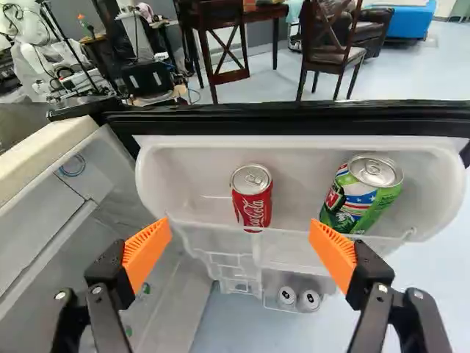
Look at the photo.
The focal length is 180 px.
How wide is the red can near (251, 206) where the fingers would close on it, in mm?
51

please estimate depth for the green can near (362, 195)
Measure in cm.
18.7

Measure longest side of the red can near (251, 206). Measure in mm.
92

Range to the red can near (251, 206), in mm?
225

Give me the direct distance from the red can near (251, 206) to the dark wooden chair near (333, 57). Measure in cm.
171.3

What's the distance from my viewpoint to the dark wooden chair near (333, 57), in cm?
139.0

